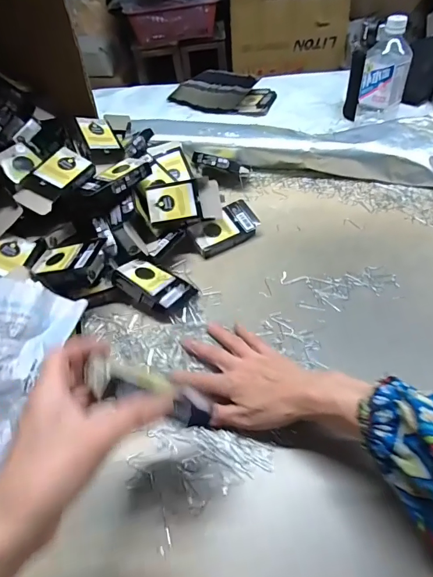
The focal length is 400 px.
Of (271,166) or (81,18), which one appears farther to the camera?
(81,18)

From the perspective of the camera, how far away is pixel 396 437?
11.44 inches

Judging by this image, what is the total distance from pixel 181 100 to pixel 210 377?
29.47 inches

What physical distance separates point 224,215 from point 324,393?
1.063 ft

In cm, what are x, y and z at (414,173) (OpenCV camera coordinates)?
(31.9, -18.6, 64.4)

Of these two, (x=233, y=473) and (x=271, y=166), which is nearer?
(x=233, y=473)

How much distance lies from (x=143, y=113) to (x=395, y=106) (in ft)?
1.770

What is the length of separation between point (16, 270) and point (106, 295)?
4.23 inches

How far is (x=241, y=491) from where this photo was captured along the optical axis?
0.352 metres

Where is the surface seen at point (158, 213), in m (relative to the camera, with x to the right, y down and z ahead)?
(-0.078, -0.101, 0.543)

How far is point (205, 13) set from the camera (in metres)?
1.963

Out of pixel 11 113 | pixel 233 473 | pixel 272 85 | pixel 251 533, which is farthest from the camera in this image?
pixel 272 85

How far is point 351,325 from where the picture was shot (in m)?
0.479

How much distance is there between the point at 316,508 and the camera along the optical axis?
0.335m

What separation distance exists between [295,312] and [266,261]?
9.9 cm

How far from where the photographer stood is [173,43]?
6.692 ft

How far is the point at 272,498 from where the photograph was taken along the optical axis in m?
0.345

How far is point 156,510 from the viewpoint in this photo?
1.142ft

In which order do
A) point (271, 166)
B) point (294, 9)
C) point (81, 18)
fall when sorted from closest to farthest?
point (271, 166)
point (294, 9)
point (81, 18)

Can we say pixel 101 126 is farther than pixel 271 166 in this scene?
No

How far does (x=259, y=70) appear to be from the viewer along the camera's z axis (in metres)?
2.184

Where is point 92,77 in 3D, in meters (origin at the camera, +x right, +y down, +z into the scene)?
(-0.678, -1.155, 2.187)

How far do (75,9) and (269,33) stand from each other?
3.623ft
